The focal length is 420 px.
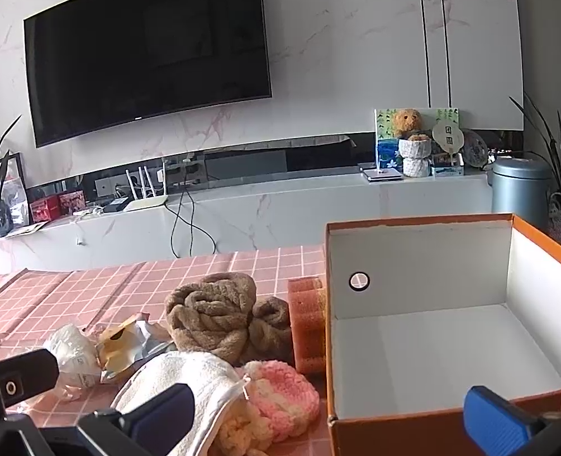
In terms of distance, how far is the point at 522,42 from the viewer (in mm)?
1643

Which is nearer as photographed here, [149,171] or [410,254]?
[410,254]

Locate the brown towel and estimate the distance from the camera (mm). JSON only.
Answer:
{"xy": [220, 313], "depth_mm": 376}

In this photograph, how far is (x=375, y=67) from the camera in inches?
68.67

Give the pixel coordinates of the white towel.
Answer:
[176, 376]

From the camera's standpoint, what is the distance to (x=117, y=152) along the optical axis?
1.946 metres

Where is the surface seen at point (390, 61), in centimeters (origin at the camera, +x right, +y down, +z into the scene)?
(46.5, -75.8, 173.1)

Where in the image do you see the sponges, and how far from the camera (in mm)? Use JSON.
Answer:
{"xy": [307, 304], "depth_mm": 339}

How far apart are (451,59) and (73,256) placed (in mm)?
1959

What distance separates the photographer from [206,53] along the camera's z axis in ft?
5.540

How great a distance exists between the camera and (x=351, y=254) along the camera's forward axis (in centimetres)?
43.9

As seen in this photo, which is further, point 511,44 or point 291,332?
point 511,44

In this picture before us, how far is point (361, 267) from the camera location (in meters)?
0.443

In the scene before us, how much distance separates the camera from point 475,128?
1777mm

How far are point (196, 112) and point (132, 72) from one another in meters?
0.365

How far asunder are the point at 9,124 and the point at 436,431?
2.471 m

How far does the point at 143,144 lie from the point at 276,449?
6.084 feet

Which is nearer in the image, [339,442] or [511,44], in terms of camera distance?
[339,442]

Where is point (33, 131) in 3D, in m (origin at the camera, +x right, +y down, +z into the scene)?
(-1.336, -0.558, 1.935)

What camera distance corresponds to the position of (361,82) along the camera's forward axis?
5.811ft
